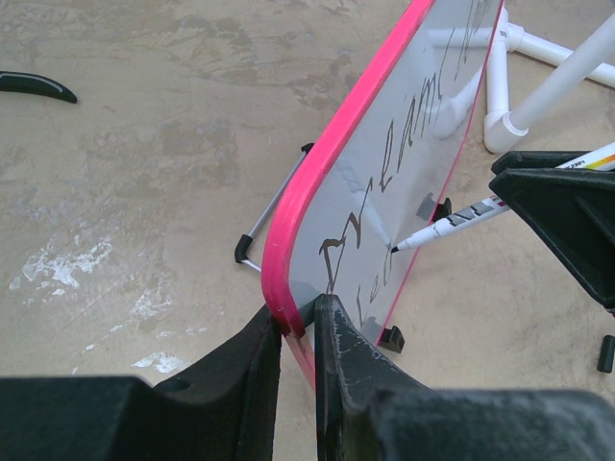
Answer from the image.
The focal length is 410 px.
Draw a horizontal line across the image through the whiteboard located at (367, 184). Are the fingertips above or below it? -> below
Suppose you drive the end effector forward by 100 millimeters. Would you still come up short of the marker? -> no
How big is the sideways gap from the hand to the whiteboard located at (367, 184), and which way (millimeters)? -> right by 23 millimeters
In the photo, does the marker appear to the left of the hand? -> no
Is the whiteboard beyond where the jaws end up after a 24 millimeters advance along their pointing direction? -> yes
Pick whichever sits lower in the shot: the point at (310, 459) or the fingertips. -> the point at (310, 459)
